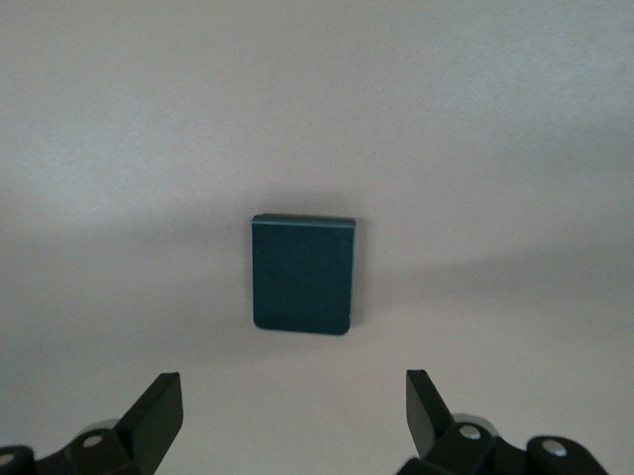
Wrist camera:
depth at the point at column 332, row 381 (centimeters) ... 29.9
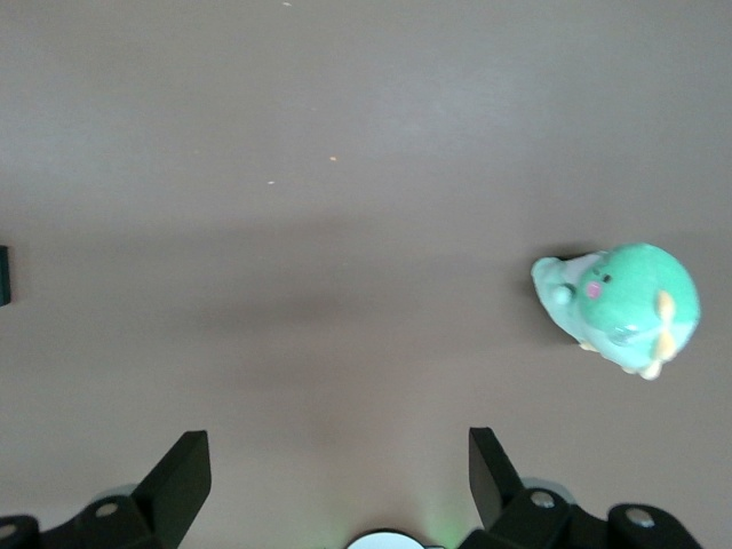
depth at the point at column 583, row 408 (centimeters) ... 61.9
